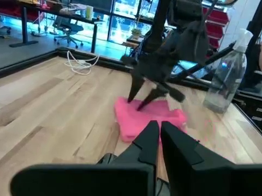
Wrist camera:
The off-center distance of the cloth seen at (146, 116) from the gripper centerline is 0.7 cm to the left.
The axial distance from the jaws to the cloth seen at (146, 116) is 30.0 cm.
